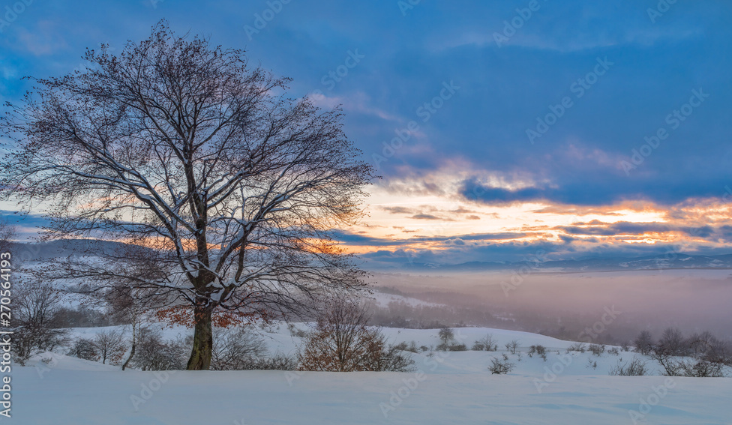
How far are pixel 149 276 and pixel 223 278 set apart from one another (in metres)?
1.69

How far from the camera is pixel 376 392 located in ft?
19.9

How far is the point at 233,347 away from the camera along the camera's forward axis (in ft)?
75.2

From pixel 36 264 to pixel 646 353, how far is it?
113 feet

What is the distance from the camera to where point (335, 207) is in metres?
10.7

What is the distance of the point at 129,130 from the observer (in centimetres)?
983

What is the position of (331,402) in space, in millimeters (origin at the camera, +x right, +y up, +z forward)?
(-481, -2634, 5265)

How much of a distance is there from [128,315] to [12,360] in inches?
204

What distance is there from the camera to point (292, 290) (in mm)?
10525

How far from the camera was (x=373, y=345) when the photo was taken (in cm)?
1737

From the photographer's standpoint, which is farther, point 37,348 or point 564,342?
point 564,342

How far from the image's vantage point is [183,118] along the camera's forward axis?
1048 cm

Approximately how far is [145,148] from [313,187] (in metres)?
4.65

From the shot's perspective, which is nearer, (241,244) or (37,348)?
(241,244)

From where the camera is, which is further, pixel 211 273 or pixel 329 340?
pixel 329 340

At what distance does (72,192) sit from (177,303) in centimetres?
379

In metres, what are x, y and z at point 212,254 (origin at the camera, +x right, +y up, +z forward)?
(-4.11, -1.12, 10.11)

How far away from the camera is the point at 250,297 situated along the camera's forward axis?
10104mm

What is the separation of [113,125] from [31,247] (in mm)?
4653

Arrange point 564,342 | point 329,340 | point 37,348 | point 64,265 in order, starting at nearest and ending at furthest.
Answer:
1. point 64,265
2. point 329,340
3. point 37,348
4. point 564,342

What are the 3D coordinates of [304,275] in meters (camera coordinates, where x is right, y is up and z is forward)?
(-1.68, -1.71, 10.30)

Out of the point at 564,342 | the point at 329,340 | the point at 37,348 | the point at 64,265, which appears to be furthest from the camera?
the point at 564,342

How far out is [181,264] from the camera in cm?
965
